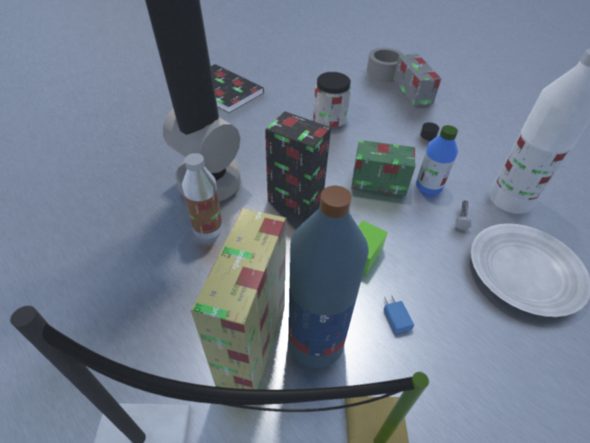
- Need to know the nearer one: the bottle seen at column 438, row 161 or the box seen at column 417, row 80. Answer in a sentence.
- The bottle is closer.
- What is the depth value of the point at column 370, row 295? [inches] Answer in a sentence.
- It's 27.0 inches away.
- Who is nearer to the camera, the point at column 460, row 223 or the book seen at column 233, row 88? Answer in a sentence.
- The point at column 460, row 223 is nearer.
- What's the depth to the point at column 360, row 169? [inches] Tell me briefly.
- Approximately 32.3 inches.
